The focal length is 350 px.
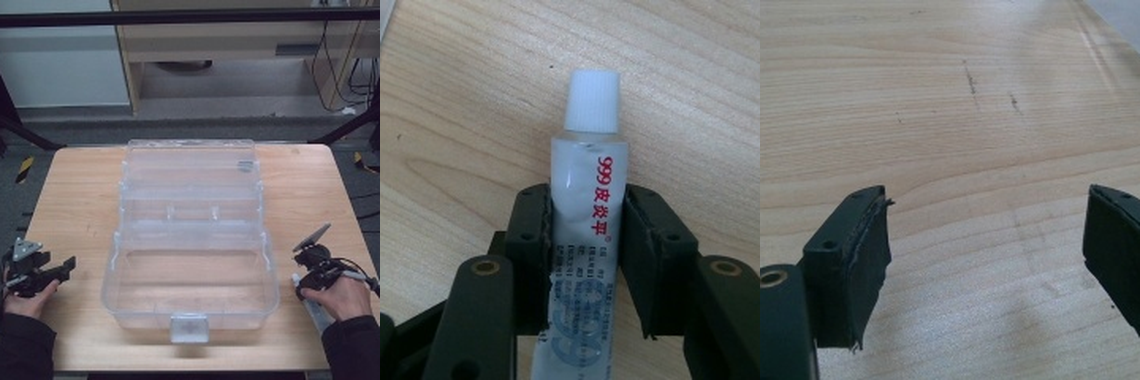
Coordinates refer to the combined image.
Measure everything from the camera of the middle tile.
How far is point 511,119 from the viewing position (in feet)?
0.365

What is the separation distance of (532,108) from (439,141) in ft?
0.109

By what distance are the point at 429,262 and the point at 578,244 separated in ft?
0.207

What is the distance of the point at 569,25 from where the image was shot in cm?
10.6

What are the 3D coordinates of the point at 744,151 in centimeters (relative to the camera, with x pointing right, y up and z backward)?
(5.6, 1.2, -11.1)

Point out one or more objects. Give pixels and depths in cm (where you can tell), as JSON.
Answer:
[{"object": "small ointment tube", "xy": [586, 190], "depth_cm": 8.5}, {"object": "white cap", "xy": [594, 98]}]

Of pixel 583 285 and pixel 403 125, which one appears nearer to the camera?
pixel 583 285

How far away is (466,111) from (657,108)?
6.2cm

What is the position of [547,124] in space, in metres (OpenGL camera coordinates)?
(-0.008, 0.021, -0.111)

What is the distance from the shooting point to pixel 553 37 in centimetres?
10.6

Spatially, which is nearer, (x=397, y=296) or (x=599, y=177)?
(x=599, y=177)

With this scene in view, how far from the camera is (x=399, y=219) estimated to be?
0.118 metres

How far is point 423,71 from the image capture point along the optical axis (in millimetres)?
109

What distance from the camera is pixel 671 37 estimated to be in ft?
0.347

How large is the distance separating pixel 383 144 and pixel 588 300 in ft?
0.275

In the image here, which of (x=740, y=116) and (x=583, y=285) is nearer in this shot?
(x=583, y=285)

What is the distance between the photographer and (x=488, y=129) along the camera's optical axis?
4.40 inches

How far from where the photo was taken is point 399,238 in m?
0.119
